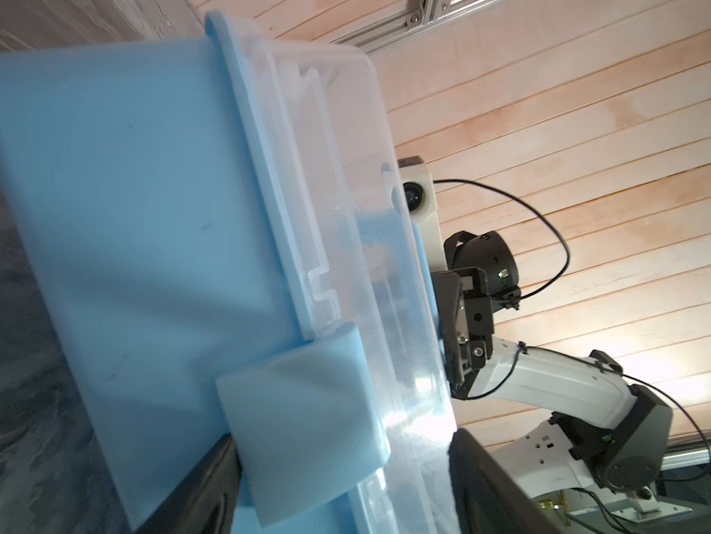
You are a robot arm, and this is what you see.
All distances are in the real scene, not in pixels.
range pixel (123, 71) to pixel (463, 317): 0.213 meters
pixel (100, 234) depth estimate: 0.080 meters
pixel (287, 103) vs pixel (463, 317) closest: pixel (287, 103)
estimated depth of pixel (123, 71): 0.081 meters
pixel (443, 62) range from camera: 0.685 meters
